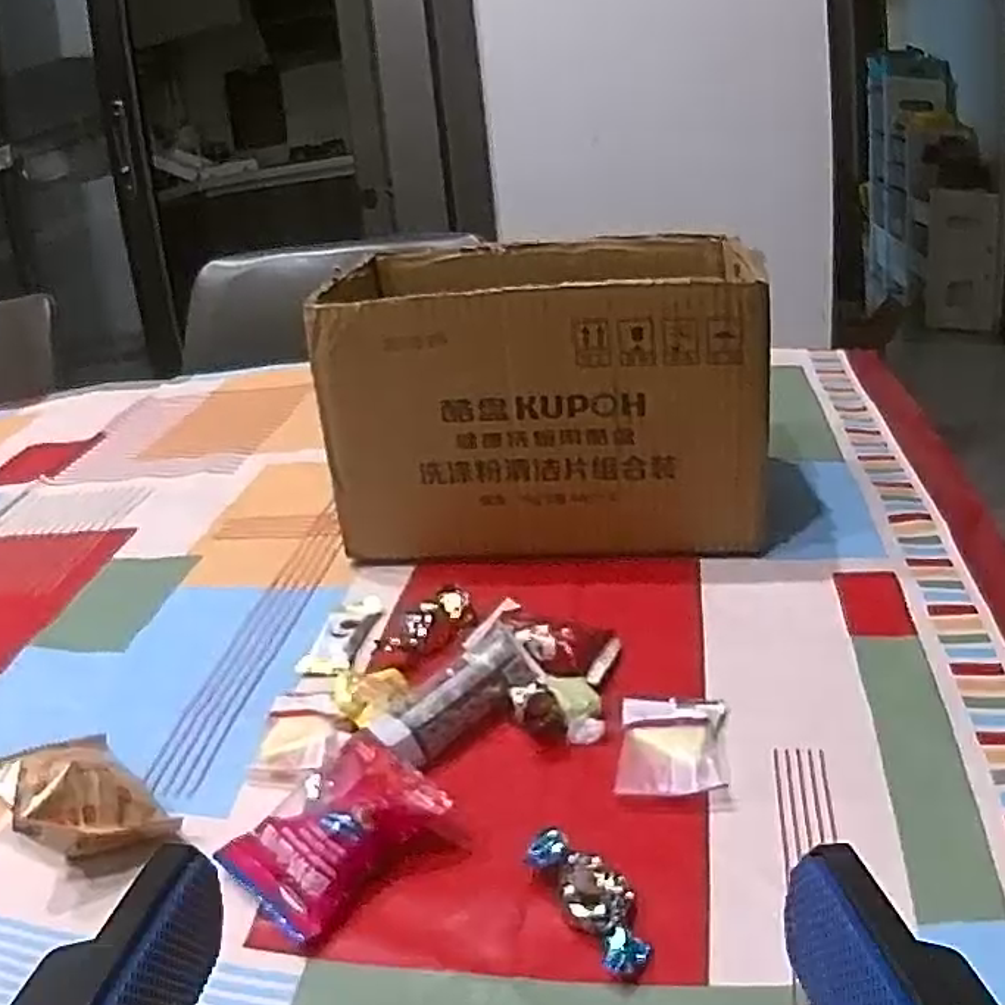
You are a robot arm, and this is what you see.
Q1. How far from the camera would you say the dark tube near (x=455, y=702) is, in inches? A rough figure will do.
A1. 15 in

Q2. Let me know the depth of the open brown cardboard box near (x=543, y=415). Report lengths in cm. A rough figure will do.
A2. 45 cm

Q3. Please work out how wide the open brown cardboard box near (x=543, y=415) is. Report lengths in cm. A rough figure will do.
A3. 23 cm

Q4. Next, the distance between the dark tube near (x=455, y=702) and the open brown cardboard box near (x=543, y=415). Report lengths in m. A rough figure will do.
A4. 0.16 m

